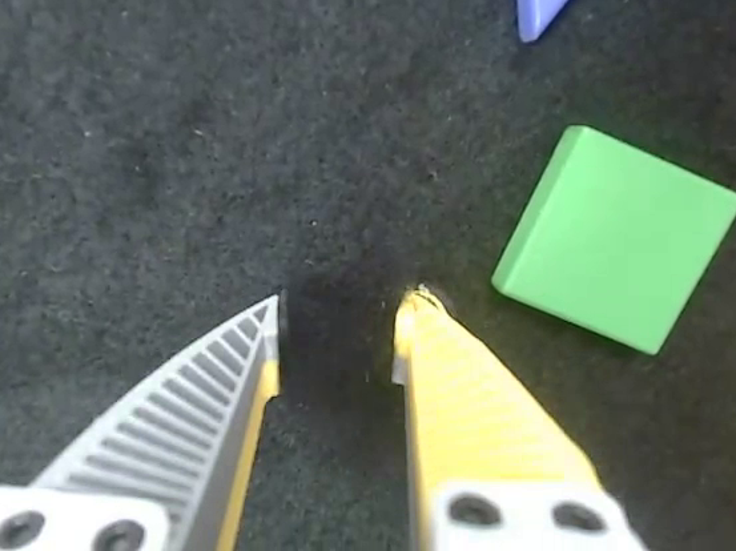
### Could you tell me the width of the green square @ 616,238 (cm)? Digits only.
3.9

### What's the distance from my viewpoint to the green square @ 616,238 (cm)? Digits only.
12.8

